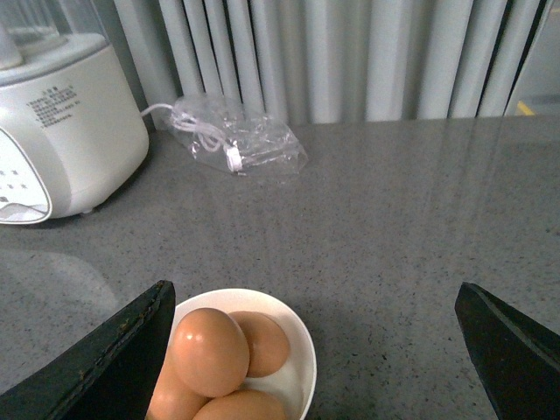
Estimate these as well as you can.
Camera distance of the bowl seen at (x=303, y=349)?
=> Measured from the camera, the bowl seen at (x=303, y=349) is 22.3 centimeters away.
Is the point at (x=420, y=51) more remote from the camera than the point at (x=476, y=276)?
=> Yes
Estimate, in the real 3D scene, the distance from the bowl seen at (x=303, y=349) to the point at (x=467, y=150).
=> The actual distance between the bowl seen at (x=303, y=349) and the point at (x=467, y=150) is close to 38.6 centimeters.
